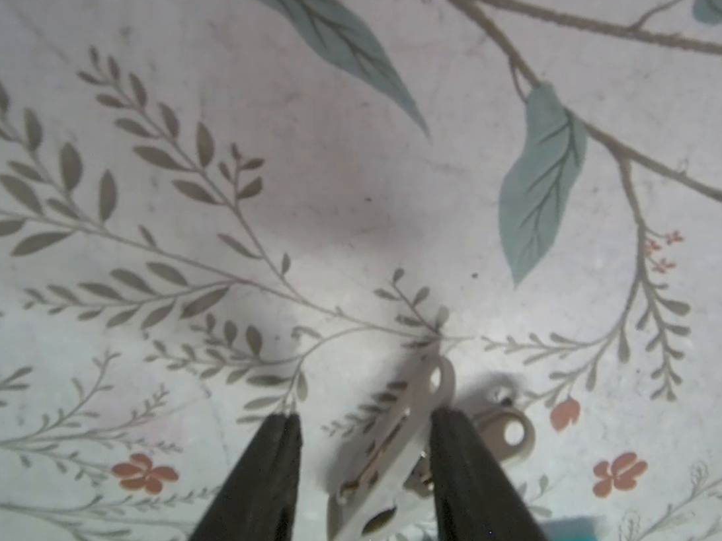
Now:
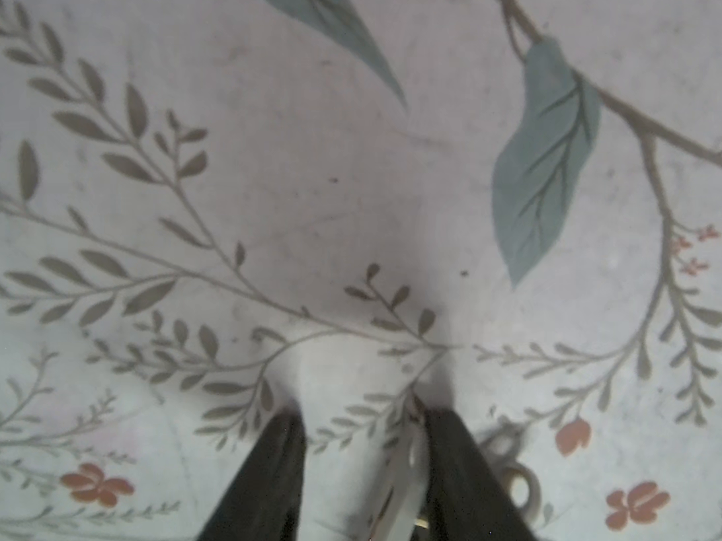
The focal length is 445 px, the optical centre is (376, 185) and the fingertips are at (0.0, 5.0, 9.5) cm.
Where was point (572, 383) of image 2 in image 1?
[564, 367]
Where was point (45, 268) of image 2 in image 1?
[115, 279]
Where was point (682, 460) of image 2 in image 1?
[657, 432]
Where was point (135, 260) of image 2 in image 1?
[194, 270]
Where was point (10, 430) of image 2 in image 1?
[69, 425]
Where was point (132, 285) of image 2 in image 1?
[190, 292]
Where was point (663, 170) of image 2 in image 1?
[637, 187]
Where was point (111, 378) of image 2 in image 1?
[165, 374]
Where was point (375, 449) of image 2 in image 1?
[393, 431]
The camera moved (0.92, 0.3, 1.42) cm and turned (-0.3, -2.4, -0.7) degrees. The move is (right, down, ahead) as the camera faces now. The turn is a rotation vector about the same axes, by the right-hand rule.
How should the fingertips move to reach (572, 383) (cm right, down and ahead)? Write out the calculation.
Same point in image 1: (564, 367)
Lens distortion: small
Corrected for the turn = (564, 367) rotated by (0.3, 2.4, 0.7) degrees = (584, 370)
Disparity in y = 370 - 383 = -13 px
Pixels from centre = 370 - 185 = 185 px
Depth = (focal length * move down - pixels from centre * move ahead) / disparity = (445 * 0.3 - 185 * 1.42) / (-13) = (133.5 - 262.7) / (-13) = -129.2 / (-13) = 9.9 cm
Right of the camera ~ 4.4 cm
Down from the camera ~ 4.2 cm
From the fingertips = (right, down, depth) - fingertips = (4.4, 4.2, 9.9) - (0.0, 5.0, 9.5) = (4.4, -0.8, 0.4) cm
If I closed now, would that point be between the fingertips? maybe
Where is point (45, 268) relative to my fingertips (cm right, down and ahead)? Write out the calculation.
Same point in image 1: (115, 279)
Lens distortion: small
Corrected for the turn = (115, 279) rotated by (0.3, 2.4, 0.7) degrees = (139, 271)
Disparity in x = 139 - 45 = 94 px
Pixels from centre = 139 - 376 = -237 px
Depth = (focal length * move right - pixels from centre * move ahead) / disparity = (445 * 0.92 - (-237) * 1.42) / 94 = (409.4 - (-336.54)) / 94 = 745.94 / 94 = 7.9 cm
Right of the camera = (x - centre x) * depth / focal length = (45 - 376) * 7.9 / 445 = -5.9 cm
Down from the camera = (y - centre y) * depth / focal length = (268 - 185) * 7.9 / 445 = 1.5 cm
From the fingertips = (right, down, depth) - fingertips = (-5.9, 1.5, 7.9) - (0.0, 5.0, 9.5) = (-5.9, -3.5, -1.6) cm
If I closed now, would that point be between the fingertips? no
